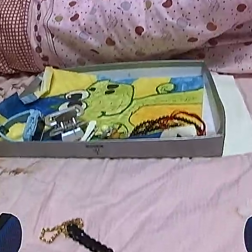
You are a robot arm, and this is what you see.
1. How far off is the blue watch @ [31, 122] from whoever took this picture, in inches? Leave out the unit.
14.5
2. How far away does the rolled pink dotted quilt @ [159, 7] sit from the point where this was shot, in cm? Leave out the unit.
45.3
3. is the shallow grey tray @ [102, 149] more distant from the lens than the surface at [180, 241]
Yes.
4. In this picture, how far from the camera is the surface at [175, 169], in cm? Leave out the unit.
31.4
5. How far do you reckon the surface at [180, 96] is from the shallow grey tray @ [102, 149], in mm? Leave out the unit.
190
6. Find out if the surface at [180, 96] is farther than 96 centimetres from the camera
No.
